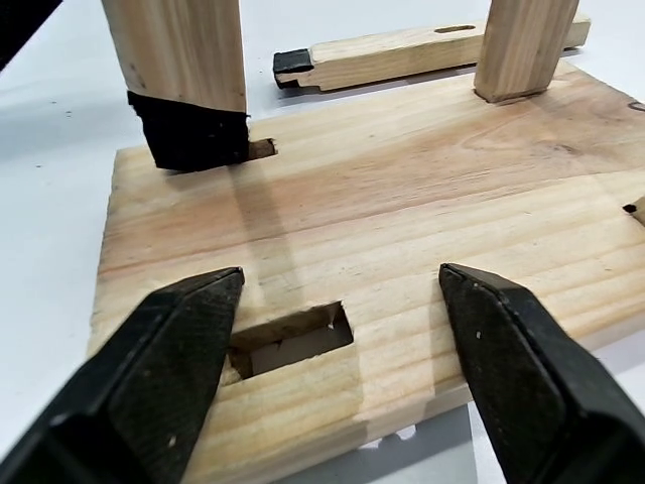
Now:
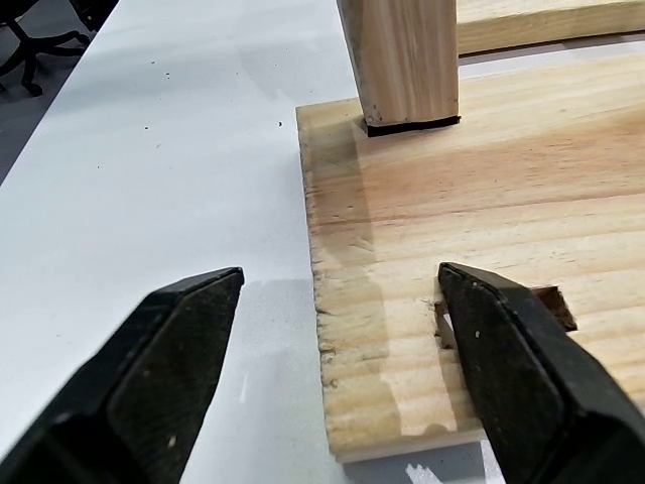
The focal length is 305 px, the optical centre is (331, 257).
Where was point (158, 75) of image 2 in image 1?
[71, 119]
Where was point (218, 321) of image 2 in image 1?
on the gripper
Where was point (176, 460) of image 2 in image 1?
on the gripper
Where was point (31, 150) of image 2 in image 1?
out of view
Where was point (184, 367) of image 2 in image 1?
on the gripper
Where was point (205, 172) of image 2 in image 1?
hidden
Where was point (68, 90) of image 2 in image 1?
out of view
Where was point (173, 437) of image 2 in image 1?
on the gripper
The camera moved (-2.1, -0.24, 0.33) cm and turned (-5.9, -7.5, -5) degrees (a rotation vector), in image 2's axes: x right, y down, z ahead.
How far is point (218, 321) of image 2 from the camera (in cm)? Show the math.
Same point in image 1: it moves with the camera, so can't triangulate
Estimated depth ≈ 8.5 cm
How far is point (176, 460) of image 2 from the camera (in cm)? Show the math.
Same point in image 1: it moves with the camera, so can't triangulate
Estimated depth ≈ 6.5 cm
